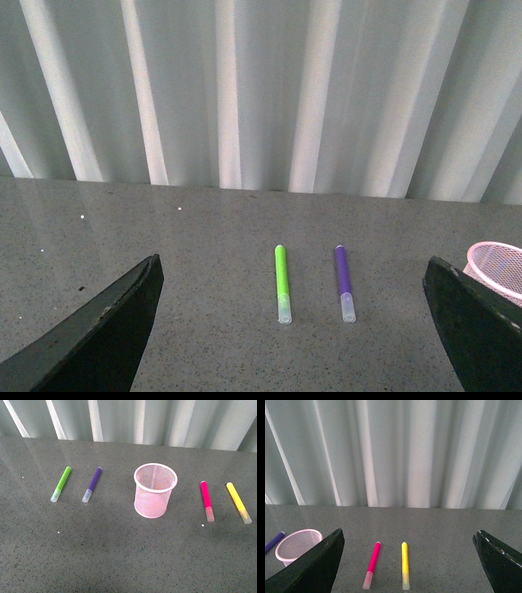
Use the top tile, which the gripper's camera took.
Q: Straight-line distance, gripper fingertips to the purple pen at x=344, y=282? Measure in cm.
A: Roughly 37.9 centimetres.
